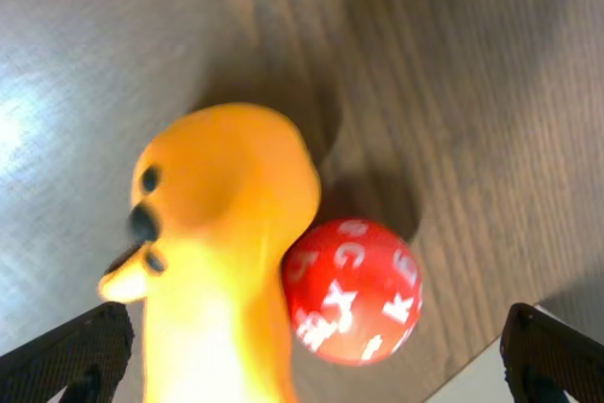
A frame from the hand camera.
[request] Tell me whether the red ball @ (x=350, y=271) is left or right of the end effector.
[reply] right
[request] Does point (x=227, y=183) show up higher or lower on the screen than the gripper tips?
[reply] higher
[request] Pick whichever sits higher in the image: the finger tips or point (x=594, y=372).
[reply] the finger tips
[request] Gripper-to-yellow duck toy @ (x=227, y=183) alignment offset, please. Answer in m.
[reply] left: 0.025, up: 0.018
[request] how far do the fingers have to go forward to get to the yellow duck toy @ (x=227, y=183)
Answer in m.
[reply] 0.042
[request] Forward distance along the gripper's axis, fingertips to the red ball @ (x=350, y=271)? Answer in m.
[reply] 0.057
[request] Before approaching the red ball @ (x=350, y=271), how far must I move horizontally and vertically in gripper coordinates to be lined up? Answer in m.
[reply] right: 0.017, down: 0.029
